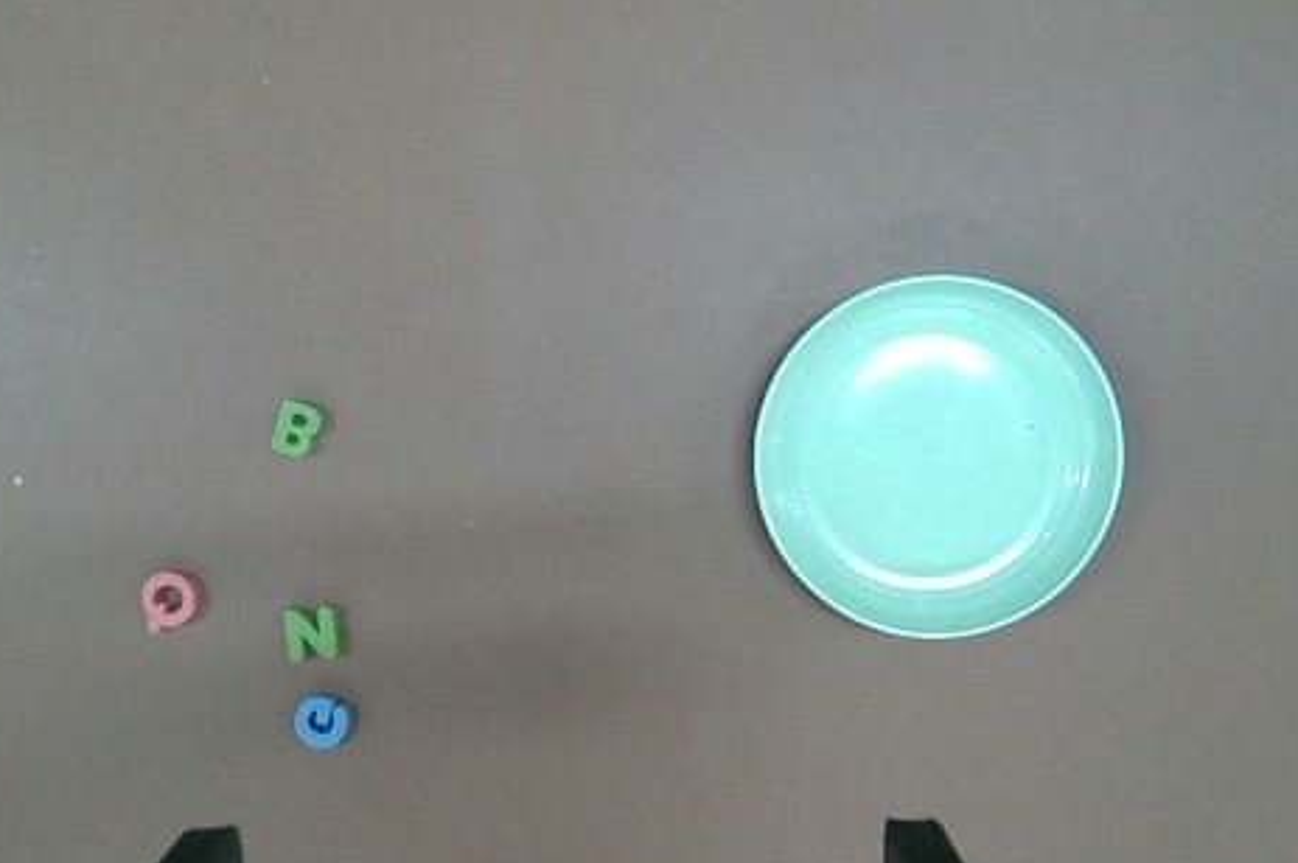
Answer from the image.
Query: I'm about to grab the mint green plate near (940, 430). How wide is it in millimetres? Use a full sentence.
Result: The true width of the mint green plate near (940, 430) is 198 mm.
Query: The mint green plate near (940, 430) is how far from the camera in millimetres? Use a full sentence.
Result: The picture puts the mint green plate near (940, 430) at a depth of 606 mm.
